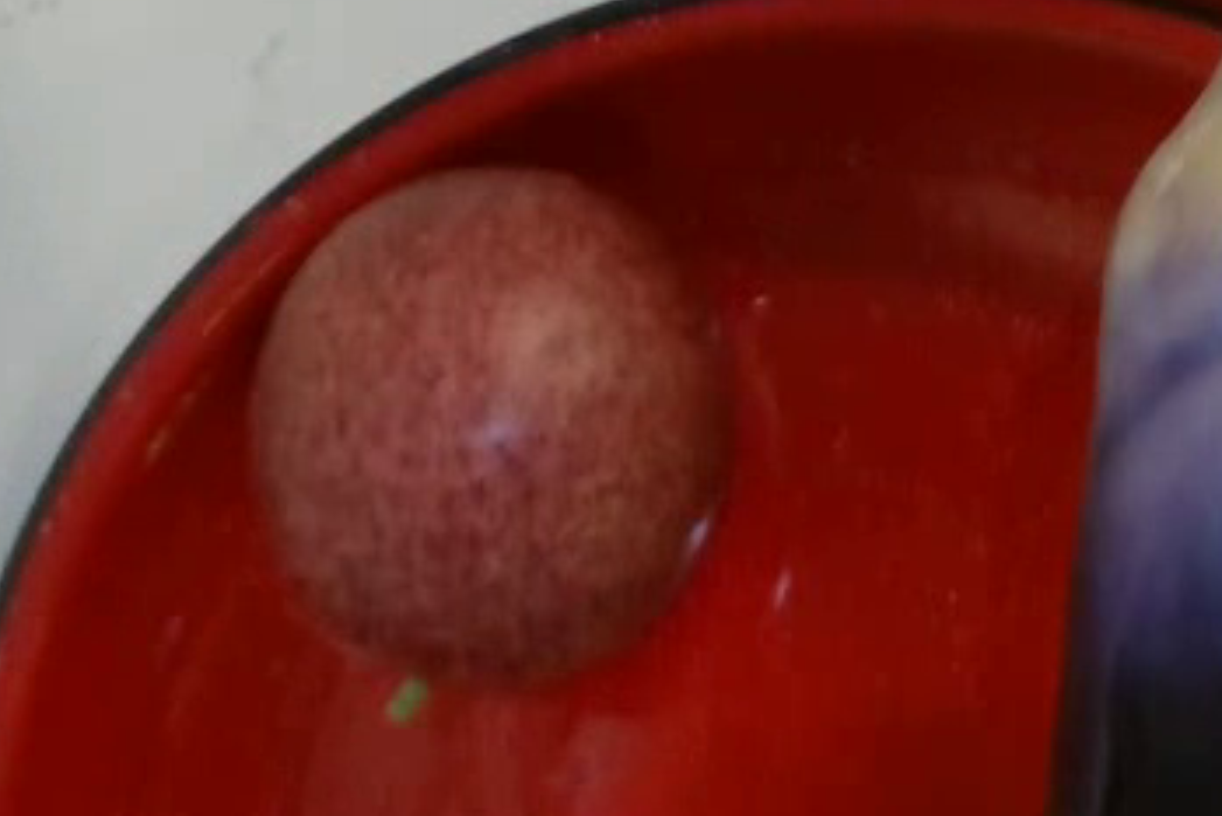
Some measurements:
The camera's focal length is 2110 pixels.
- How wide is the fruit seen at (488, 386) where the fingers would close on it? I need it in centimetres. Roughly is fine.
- approximately 6 cm
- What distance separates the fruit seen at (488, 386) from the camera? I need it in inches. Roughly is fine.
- approximately 10 in
